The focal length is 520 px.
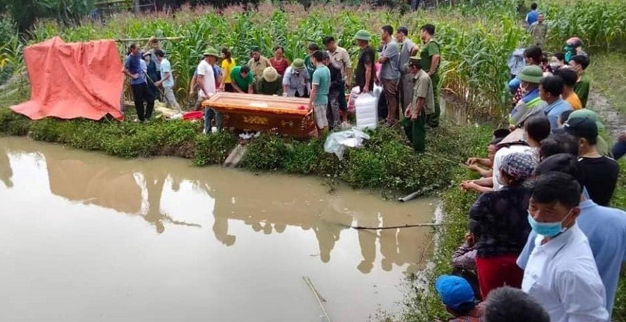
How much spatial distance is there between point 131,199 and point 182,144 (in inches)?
63.3

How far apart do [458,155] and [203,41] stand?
6.45m

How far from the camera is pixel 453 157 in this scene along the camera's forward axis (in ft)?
23.2

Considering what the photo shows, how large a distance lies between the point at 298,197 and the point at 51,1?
594 inches

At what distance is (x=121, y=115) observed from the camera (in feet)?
31.5

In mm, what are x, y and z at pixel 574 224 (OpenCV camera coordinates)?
(1093, 264, 2180)

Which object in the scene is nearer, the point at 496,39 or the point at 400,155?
the point at 400,155

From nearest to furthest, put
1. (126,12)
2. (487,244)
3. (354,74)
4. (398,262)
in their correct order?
(487,244), (398,262), (354,74), (126,12)

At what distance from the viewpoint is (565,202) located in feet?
7.04

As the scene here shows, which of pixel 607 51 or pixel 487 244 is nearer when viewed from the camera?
pixel 487 244

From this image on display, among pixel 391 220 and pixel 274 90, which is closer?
pixel 391 220

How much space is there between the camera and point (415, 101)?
21.9 ft

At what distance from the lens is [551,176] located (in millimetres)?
2156

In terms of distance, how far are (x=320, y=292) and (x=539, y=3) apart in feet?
47.0

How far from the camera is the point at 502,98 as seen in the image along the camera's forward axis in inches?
318

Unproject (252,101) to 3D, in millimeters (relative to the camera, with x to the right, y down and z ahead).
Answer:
(-929, -913, 7973)

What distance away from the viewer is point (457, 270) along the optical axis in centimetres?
420

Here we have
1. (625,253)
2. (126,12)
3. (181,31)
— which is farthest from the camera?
(126,12)

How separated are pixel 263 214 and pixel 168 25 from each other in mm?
7485

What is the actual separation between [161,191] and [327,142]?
248 cm

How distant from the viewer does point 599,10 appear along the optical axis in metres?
12.4

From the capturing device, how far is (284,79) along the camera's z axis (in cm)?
838

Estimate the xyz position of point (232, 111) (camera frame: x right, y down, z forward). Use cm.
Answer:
(-121, -75, 788)
